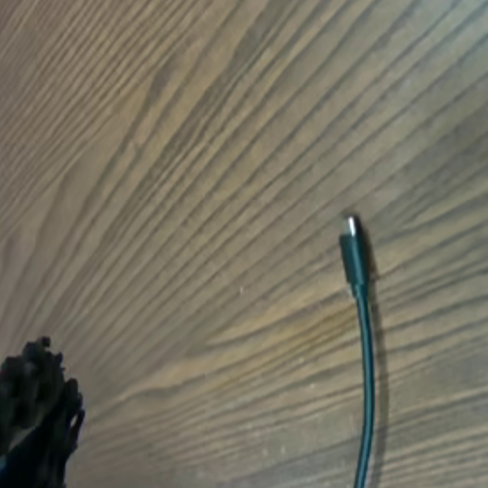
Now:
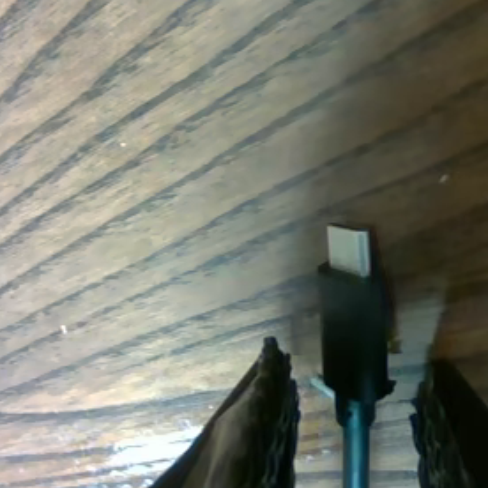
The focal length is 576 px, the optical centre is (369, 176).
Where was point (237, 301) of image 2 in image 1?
[313, 259]
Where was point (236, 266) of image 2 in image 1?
[310, 243]
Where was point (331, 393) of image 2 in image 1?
[355, 294]
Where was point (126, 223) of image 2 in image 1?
[265, 233]
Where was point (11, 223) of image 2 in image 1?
[217, 243]
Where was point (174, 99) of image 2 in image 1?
[279, 179]
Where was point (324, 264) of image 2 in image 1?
[342, 235]
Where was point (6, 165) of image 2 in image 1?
[214, 217]
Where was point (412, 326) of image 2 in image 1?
[379, 255]
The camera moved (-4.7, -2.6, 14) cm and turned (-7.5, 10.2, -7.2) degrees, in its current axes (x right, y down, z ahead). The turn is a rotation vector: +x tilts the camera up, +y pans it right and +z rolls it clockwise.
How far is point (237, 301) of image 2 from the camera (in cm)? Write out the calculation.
Match in image 1: (313, 259)
Lens distortion: small
Without the rotation = (313, 259) rotated by (7.5, -10.2, 7.2) degrees = (202, 170)
Parallax in y = 170 − 301 = -131 px
Pixels from centre = 170 − 176 = -6 px
Depth = (focal length × move down − pixels from centre × move ahead) / parallax = (576 × (-2.6) − (-6) × 14) / (-131) = (-1497.6 − (-84)) / (-131) = -1413.6 / (-131) = 10.8 cm
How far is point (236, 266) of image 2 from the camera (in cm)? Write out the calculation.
Match in image 1: (310, 243)
Lens distortion: small
Without the rotation = (310, 243) rotated by (7.5, -10.2, 7.2) degrees = (201, 154)
Parallax in y = 154 − 266 = -112 px
Pixels from centre = 154 − 176 = -22 px
Depth = (focal length × move down − pixels from centre × move ahead) / parallax = (576 × (-2.6) − (-22) × 14) / (-112) = (-1497.6 − (-308)) / (-112) = -1189.6 / (-112) = 10.6 cm
